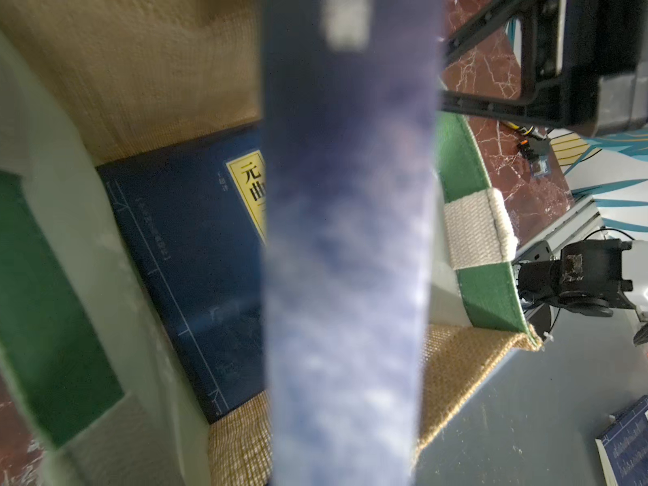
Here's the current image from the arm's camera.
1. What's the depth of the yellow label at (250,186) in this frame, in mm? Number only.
235
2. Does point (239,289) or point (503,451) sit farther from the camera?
point (503,451)
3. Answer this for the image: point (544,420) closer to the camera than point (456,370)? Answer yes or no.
no
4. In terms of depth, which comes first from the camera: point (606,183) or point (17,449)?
point (17,449)
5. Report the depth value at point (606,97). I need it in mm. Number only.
90
